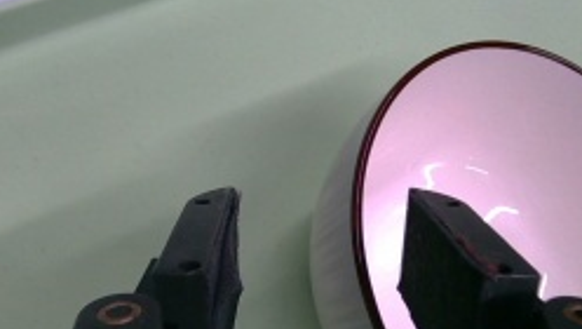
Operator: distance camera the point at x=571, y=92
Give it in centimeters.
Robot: 15.3 centimeters
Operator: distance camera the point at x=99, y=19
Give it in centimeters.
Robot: 16.7 centimeters
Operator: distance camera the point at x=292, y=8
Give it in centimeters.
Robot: 20.2 centimeters
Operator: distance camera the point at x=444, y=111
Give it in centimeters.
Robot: 15.7 centimeters
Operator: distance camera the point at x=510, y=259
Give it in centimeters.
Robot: 7.6 centimeters
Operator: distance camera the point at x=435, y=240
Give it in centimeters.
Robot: 8.8 centimeters
